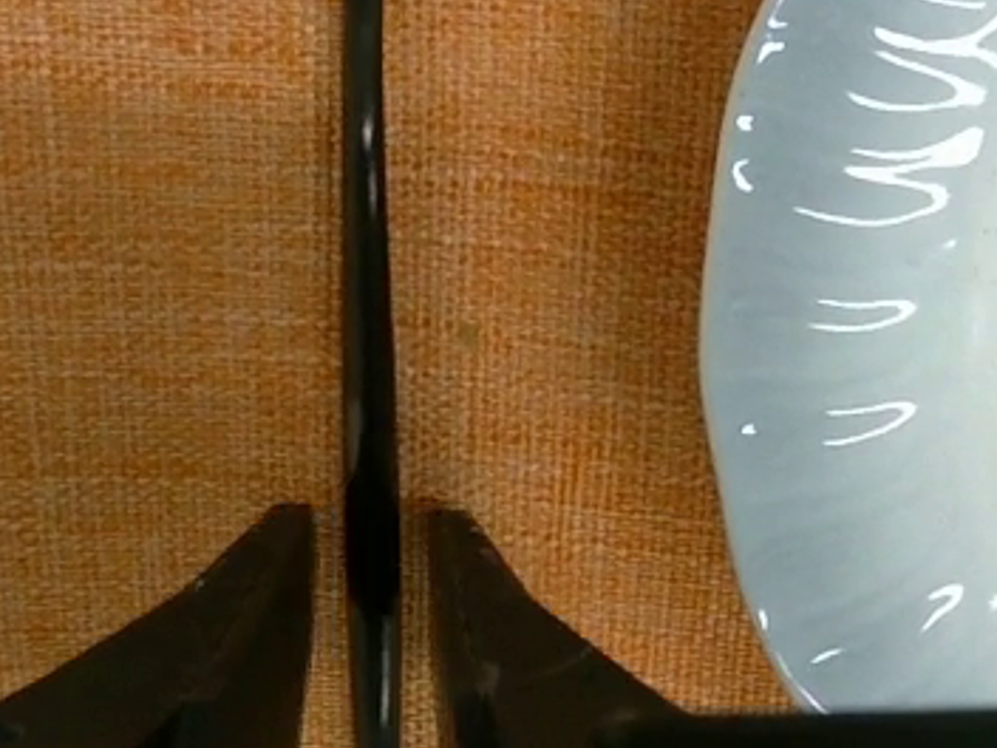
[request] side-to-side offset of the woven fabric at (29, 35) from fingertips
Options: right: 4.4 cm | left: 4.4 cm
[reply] left: 4.4 cm
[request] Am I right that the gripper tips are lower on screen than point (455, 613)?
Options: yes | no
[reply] no
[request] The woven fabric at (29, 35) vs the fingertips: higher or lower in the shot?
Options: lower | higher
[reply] higher
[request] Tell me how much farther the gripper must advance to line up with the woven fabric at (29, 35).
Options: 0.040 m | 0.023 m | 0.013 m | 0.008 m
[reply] 0.040 m
